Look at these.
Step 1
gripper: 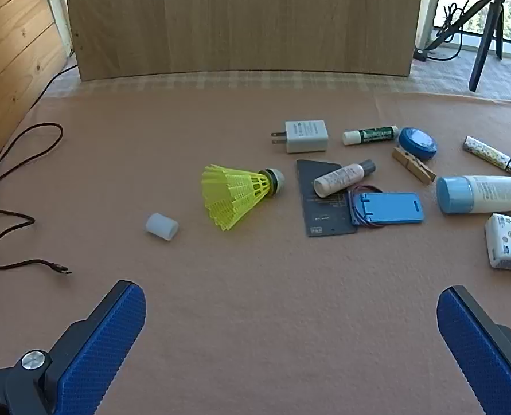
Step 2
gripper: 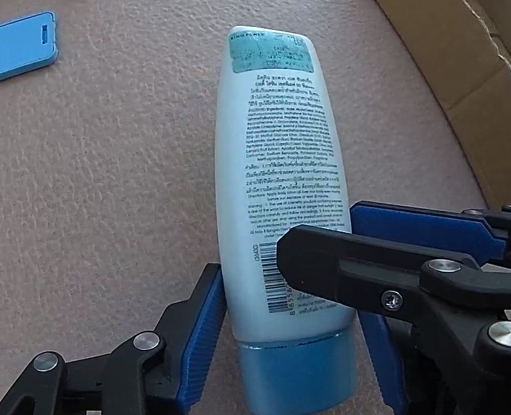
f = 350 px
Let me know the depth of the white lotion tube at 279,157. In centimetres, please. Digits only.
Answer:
11.3
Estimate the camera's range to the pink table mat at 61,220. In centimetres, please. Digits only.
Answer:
14.8
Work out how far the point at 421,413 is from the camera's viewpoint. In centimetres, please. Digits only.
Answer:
6.3
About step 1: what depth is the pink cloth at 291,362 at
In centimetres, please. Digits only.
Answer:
26.6
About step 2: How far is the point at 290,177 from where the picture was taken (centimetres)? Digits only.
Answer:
11.2
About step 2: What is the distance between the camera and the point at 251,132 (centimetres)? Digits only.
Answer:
11.4
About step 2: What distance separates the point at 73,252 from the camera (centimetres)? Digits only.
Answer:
14.7
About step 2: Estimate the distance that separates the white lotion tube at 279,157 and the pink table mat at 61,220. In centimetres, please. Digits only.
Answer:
10.8
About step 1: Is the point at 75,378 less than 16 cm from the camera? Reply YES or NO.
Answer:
YES
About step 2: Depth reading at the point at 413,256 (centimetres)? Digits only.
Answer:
7.7
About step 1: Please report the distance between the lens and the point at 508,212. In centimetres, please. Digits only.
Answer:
33.4
